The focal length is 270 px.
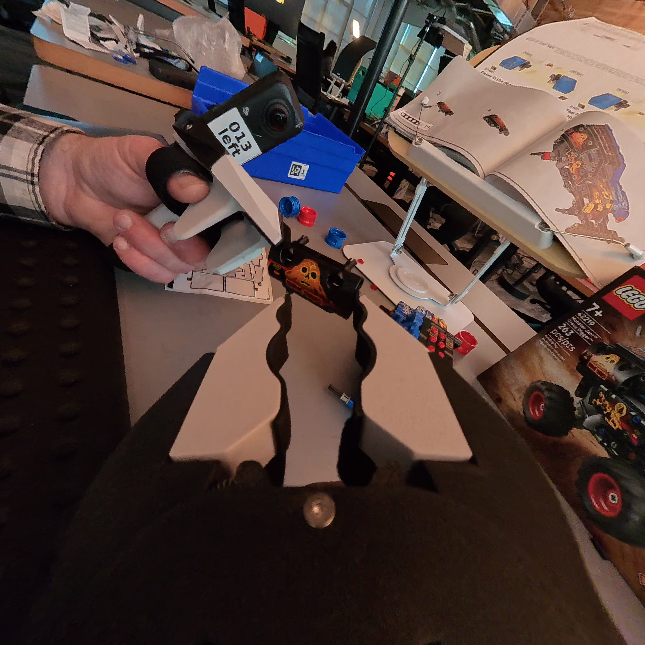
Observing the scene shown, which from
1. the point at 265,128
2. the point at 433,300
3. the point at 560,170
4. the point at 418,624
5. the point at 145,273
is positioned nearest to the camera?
the point at 418,624

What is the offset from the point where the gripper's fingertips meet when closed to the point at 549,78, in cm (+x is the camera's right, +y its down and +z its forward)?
(29.6, -30.4, 20.1)

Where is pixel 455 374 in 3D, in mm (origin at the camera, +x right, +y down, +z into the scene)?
(42, 16, 85)

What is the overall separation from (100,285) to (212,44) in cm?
83.4

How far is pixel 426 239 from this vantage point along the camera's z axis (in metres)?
0.678

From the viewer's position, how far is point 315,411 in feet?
0.776

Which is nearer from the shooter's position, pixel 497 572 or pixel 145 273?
pixel 497 572

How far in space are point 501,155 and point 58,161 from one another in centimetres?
42.1

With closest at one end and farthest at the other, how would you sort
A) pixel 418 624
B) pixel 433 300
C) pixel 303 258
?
pixel 418 624, pixel 303 258, pixel 433 300

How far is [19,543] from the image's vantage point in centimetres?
11.5

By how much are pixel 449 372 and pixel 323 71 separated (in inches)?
110.06

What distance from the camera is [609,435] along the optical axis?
0.821ft

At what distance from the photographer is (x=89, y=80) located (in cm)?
51.6

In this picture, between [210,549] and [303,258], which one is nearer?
[210,549]

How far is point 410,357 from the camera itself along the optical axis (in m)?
0.091

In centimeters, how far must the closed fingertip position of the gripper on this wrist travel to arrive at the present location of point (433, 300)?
35.9

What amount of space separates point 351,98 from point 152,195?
10.709 ft

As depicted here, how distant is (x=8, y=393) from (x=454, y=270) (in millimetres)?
675

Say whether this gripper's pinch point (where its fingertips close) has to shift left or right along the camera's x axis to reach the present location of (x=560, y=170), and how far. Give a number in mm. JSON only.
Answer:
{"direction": "right", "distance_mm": 249}

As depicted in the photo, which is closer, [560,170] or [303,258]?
[303,258]

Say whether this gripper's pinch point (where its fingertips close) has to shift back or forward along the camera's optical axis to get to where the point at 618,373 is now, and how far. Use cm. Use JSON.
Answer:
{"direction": "forward", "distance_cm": 9.4}

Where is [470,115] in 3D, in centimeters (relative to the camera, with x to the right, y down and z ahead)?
(19.1, -26.7, 34.9)

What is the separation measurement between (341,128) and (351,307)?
2.862 metres

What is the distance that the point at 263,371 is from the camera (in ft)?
0.277

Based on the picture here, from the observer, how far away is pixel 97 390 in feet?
0.543

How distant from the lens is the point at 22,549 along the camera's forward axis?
11.4 cm

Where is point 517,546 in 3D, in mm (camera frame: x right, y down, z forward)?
(35, 40, 48)
